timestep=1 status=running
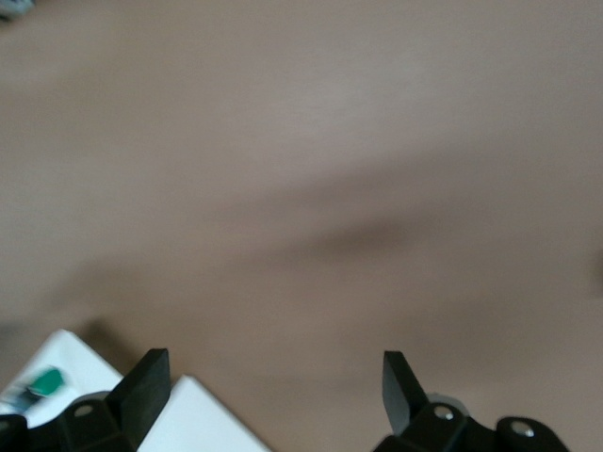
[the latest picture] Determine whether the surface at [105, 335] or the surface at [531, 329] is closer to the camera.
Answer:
The surface at [531, 329].
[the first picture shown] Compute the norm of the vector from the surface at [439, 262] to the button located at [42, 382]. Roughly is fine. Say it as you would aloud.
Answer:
Fifty-six centimetres.
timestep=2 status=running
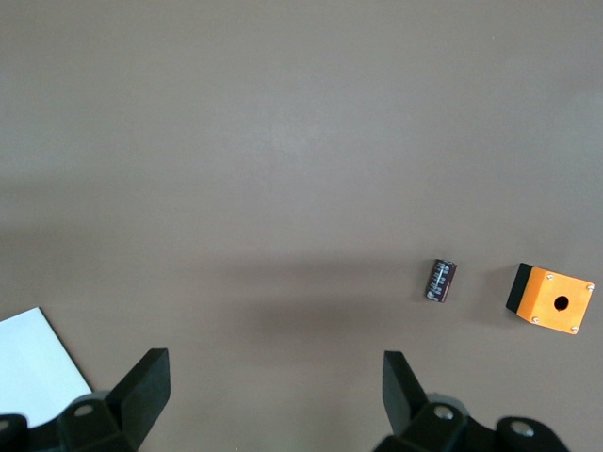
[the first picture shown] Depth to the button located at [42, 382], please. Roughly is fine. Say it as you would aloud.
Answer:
Forty-nine centimetres.
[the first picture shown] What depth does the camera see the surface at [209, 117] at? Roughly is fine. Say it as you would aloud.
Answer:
Forty-eight centimetres.
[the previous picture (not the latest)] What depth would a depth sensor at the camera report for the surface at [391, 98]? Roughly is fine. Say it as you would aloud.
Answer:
Forty-five centimetres.
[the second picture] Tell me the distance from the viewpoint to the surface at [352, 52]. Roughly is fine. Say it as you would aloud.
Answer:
Fifty-four centimetres.
